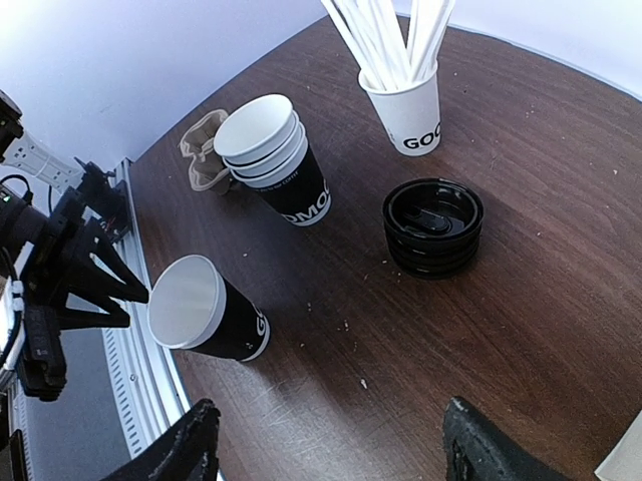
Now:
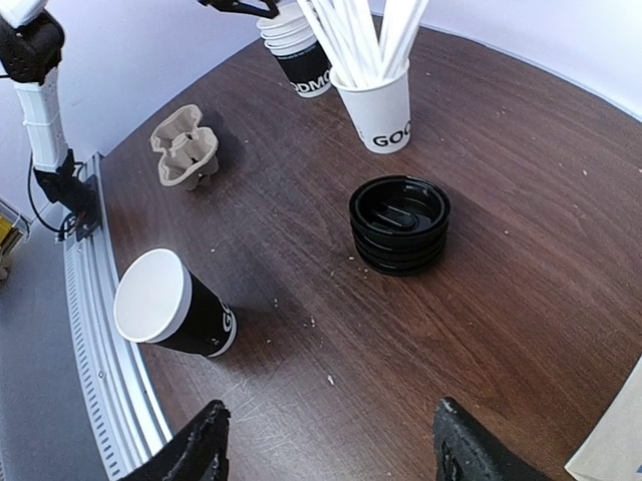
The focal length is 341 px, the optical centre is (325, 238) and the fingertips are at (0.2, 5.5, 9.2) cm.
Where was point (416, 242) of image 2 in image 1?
[450, 245]
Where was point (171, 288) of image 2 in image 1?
[204, 293]
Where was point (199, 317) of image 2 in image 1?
[233, 322]
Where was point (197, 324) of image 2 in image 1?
[231, 329]
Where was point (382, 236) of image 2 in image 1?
[416, 240]
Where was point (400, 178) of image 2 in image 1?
[433, 181]
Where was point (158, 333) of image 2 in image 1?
[193, 339]
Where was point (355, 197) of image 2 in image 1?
[388, 201]
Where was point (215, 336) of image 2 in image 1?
[249, 340]
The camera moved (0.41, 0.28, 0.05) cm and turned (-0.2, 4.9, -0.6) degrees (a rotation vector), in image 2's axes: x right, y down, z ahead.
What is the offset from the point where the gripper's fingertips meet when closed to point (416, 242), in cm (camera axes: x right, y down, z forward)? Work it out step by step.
Same point in image 1: (450, 245)
Lens distortion: small
Corrected for the turn = (450, 245) rotated by (0.2, -4.9, 0.6) degrees = (418, 245)
Shift in y = 245 - 242 = 3 px, too small to triangulate
Depth by eye: about 26.9 cm
Right of the camera = (x - centre x) * depth / focal length = (416 - 325) * 26.9 / 341 = 7.2 cm
Down from the camera = (y - centre y) * depth / focal length = (242 - 238) * 26.9 / 341 = 0.3 cm
Offset = (right, down, depth) - fingertips = (7.2, 0.3, 26.9) - (0.2, 5.5, 9.2) = (7.0, -5.2, 17.7) cm
Would closing now pinch that exact spot? no
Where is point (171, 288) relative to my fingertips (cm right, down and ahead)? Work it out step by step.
Same point in image 1: (204, 293)
Lens distortion: too large to triangulate
Depth by eye: about 26.0 cm
Right of the camera: about -12.8 cm
Down from the camera: about 4.1 cm
Offset = (right, down, depth) - fingertips = (-12.8, 4.1, 26.0) - (0.2, 5.5, 9.2) = (-13.0, -1.4, 16.8) cm
Would closing now pinch that exact spot? no
